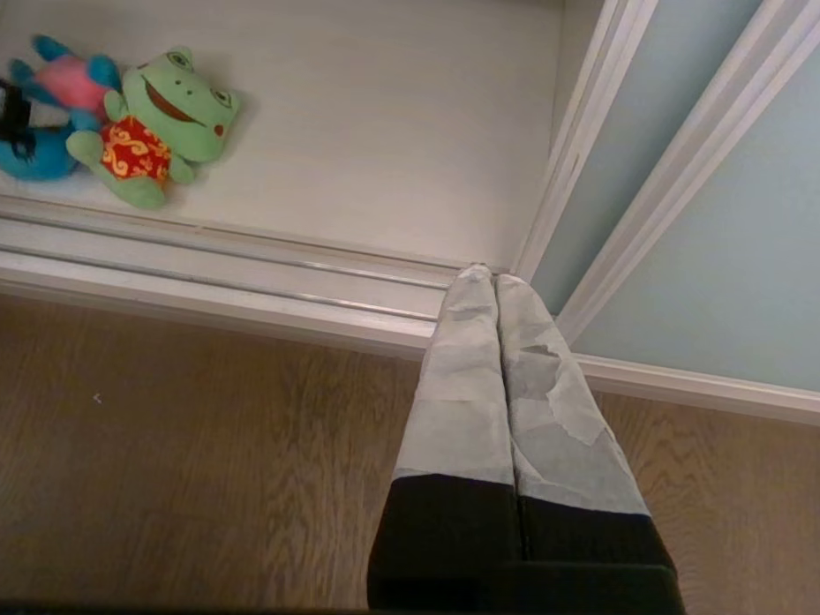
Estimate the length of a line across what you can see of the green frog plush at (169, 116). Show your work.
True span ≈ 17.4 cm
Opposite edges: (107, 185), (204, 79)
Span in pixels = √((204 - 107)² + (185 - 79)²) = 144 px
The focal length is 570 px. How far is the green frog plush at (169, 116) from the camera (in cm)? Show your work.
Distance = focal length × true span / span in pixels = 570 × 17.4 / 144 = 68.9 cm
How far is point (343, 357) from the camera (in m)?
0.759
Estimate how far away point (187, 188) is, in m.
0.733
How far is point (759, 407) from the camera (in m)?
0.743
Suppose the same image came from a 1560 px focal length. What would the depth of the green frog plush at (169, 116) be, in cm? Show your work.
Distance = focal length × true span / span in pixels = 1560 × 17.4 / 144 = 188.5 cm
